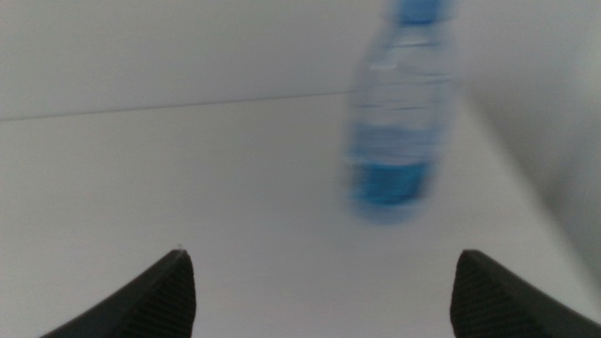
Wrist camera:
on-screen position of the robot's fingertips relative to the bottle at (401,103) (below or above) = below
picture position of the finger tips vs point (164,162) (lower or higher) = lower
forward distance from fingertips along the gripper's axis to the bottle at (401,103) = 0.170 m
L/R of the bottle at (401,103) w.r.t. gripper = right
